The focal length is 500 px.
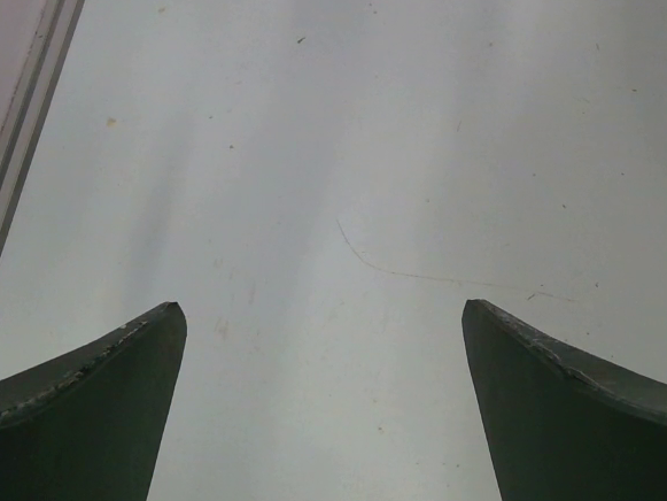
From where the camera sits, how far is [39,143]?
14.10 inches

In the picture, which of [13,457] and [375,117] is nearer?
[13,457]

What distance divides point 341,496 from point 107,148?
289 millimetres

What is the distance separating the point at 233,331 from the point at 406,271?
12.3cm

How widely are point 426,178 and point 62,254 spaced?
261mm

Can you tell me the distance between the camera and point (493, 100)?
0.350 meters

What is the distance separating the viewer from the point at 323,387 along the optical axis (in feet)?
1.065

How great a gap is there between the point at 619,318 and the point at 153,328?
30.9 cm

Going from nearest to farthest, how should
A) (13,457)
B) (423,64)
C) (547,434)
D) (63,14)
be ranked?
(13,457) < (547,434) < (423,64) < (63,14)

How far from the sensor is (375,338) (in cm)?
32.8

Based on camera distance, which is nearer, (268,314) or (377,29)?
(268,314)

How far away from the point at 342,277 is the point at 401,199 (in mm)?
67

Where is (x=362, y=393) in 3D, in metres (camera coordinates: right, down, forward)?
(0.019, 0.094, 0.323)

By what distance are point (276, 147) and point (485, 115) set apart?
0.149m

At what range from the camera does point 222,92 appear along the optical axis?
0.358 metres

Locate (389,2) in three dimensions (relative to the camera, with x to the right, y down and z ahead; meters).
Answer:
(0.041, -0.183, 0.364)

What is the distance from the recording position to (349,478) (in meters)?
0.315

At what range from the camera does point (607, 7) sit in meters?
0.358

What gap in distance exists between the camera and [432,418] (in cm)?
31.9

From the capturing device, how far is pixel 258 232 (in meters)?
0.341

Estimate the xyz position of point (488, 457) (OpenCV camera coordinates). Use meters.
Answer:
(0.099, 0.132, 0.314)

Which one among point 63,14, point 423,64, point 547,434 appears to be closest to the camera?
point 547,434
